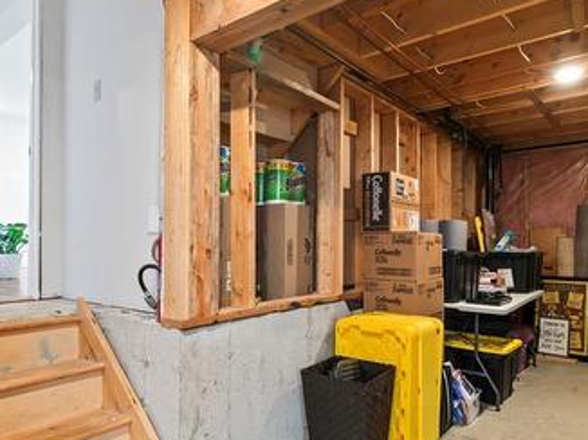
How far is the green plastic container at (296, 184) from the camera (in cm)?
267.8
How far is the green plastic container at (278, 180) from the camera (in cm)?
258.0
